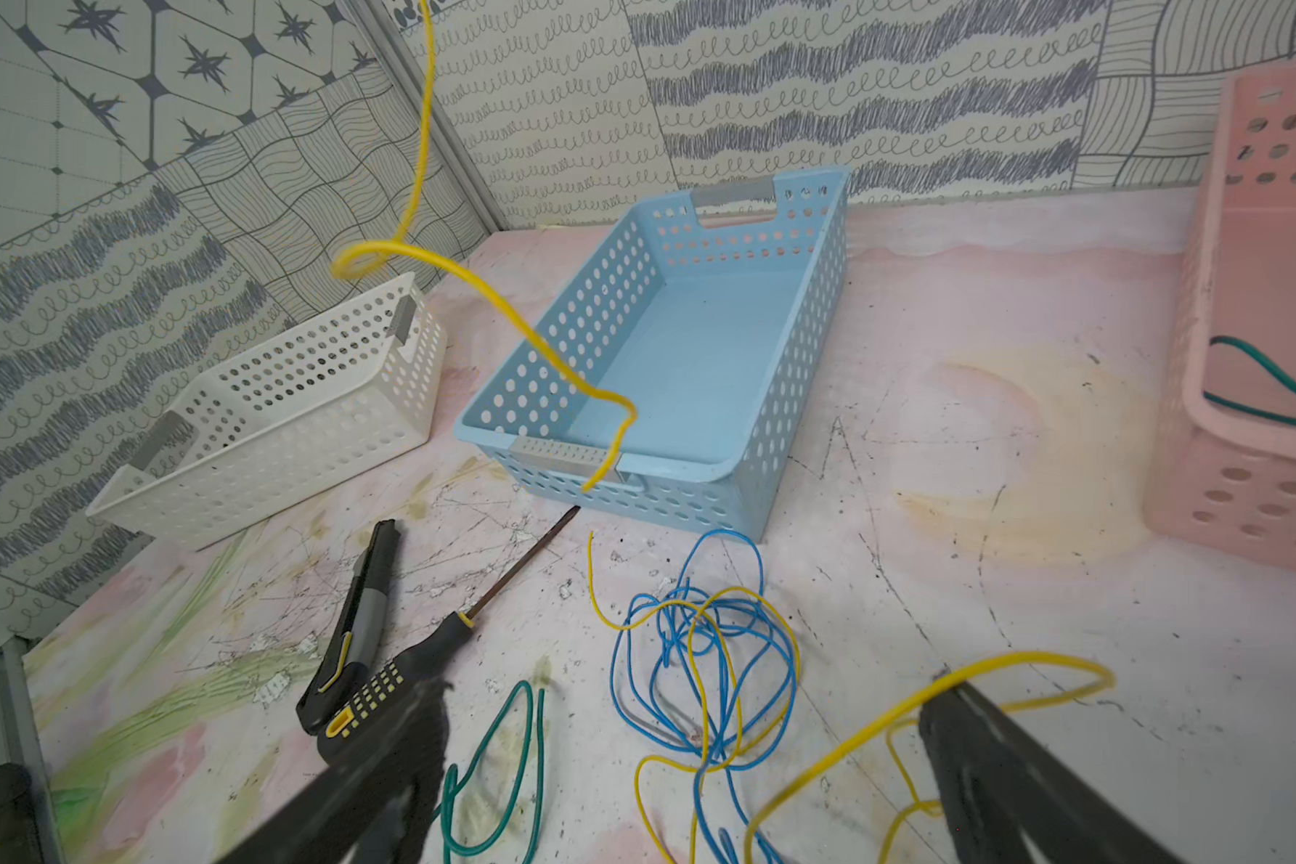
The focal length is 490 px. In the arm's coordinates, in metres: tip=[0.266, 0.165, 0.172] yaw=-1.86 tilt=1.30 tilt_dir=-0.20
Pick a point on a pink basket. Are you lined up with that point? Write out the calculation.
Pink basket: pixel (1223, 497)
Where the gripper would land if it went straight down: (797, 854)
Error right in the picture ≈ 0.191 m
Error up in the picture ≈ 0.091 m
Picture right, in the arm's axes = (cos(yaw), sin(yaw)) = (cos(-1.86), sin(-1.86)) = (-0.285, -0.958)
Picture up, in the arm's axes = (-sin(yaw), cos(yaw)) = (0.958, -0.285)
Move = error right · picture right + error up · picture up = 0.191 · (-0.285, -0.958) + 0.091 · (0.958, -0.285) = (0.033, -0.209) m
Goal = tip + move = (0.266, 0.165) + (0.033, -0.209) = (0.299, -0.044) m
Distance to move = √(0.033² + (-0.209)²) = 0.212 m
Lined up (within 0.02 m)? 0.212 ≥ 0.02, so no
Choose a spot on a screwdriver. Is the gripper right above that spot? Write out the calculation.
Screwdriver: pixel (420, 663)
Where the gripper would land if it went straight down: (797, 854)
Error right in the picture ≈ -0.208 m
Error up in the picture ≈ 0.087 m
Picture right, in the arm's axes = (cos(yaw), sin(yaw)) = (cos(-1.86), sin(-1.86)) = (-0.285, -0.958)
Picture up, in the arm's axes = (-sin(yaw), cos(yaw)) = (0.958, -0.285)
Move = error right · picture right + error up · picture up = -0.208 · (-0.285, -0.958) + 0.087 · (0.958, -0.285) = (0.143, 0.174) m
Goal = tip + move = (0.266, 0.165) + (0.143, 0.174) = (0.409, 0.339) m
Distance to move = √(0.143² + 0.174²) = 0.225 m
Lined up (within 0.02 m)? 0.225 ≥ 0.02, so no
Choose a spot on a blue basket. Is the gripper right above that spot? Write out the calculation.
Blue basket: pixel (690, 319)
Where the gripper would land if it went straight down: (797, 854)
Error right in the picture ≈ -0.037 m
Error up in the picture ≈ 0.369 m
Picture right, in the arm's axes = (cos(yaw), sin(yaw)) = (cos(-1.86), sin(-1.86)) = (-0.285, -0.958)
Picture up, in the arm's axes = (-sin(yaw), cos(yaw)) = (0.958, -0.285)
Move = error right · picture right + error up · picture up = -0.037 · (-0.285, -0.958) + 0.369 · (0.958, -0.285) = (0.364, -0.070) m
Goal = tip + move = (0.266, 0.165) + (0.364, -0.070) = (0.630, 0.095) m
Distance to move = √(0.364² + (-0.070)²) = 0.371 m
Lined up (within 0.02 m)? 0.371 ≥ 0.02, so no
